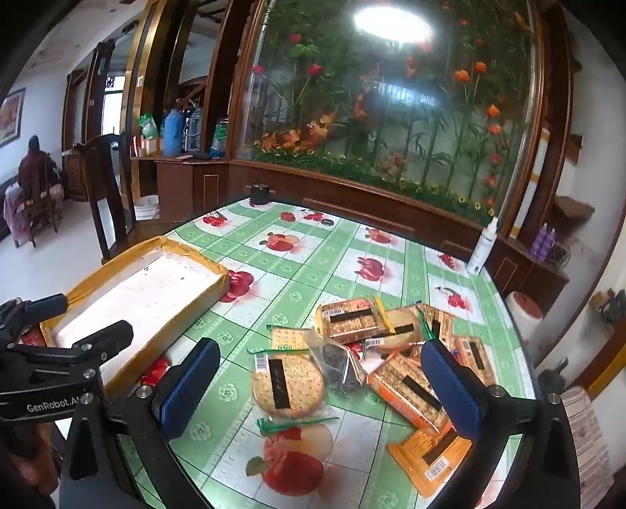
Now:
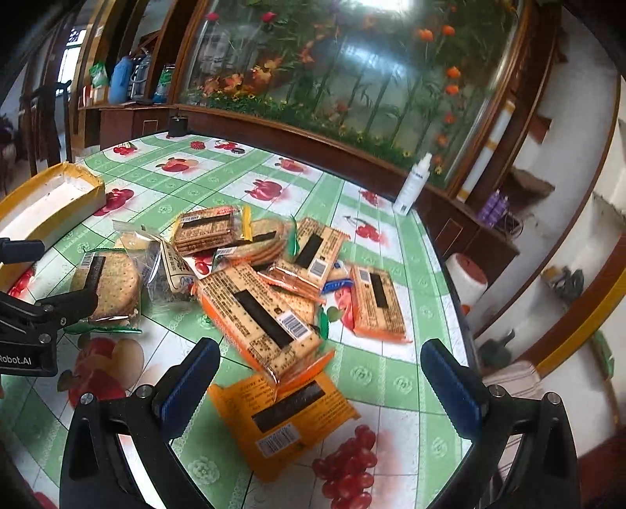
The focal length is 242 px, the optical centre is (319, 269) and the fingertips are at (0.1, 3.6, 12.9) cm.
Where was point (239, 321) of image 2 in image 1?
[411, 399]
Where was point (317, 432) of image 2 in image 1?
[456, 458]
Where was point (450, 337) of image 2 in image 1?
[523, 382]
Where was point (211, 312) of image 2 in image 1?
[388, 395]
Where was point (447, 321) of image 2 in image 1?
[520, 369]
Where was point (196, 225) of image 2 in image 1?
[344, 320]
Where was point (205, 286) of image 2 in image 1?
[381, 377]
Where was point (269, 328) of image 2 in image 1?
[428, 399]
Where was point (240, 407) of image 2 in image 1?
[414, 453]
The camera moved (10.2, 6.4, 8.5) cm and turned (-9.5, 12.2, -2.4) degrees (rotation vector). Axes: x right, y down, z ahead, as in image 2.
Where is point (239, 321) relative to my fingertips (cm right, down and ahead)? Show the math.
In image 1: (411, 399)
Lens distortion: too large to triangulate
Depth ~ 16.9 cm
Right of the camera ~ -5.9 cm
Down from the camera ~ 3.8 cm
Offset = (right, down, depth) - fingertips = (-5.9, 3.8, 16.9) - (0.1, 3.6, 12.9) = (-6.0, 0.2, 4.0) cm
Would closing now pinch that exact spot? no
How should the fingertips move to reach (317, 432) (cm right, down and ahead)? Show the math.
In image 1: (456, 458)
Lens distortion: too large to triangulate
Depth ~ 14.5 cm
Right of the camera ~ -0.1 cm
Down from the camera ~ 11.6 cm
Offset = (right, down, depth) - fingertips = (-0.1, 11.6, 14.5) - (0.1, 3.6, 12.9) = (-0.2, 8.0, 1.6) cm
Would closing now pinch that exact spot? no
